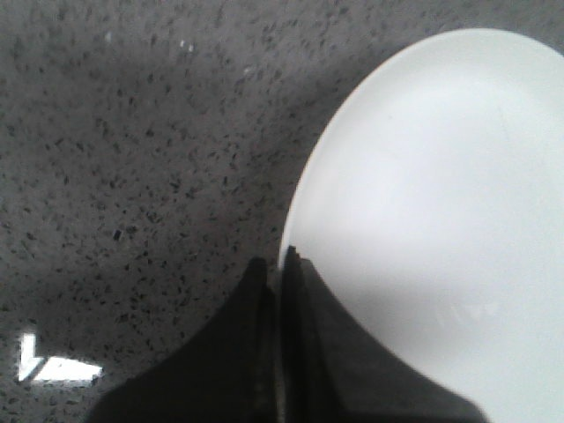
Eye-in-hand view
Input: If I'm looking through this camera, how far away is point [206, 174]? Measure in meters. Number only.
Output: 0.167
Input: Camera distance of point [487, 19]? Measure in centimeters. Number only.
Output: 20.7
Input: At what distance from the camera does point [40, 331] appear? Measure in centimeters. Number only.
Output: 14.7
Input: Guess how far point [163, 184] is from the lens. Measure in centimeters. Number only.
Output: 16.2
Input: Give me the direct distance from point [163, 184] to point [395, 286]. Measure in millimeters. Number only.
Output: 96
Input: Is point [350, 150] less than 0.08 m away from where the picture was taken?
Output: No.
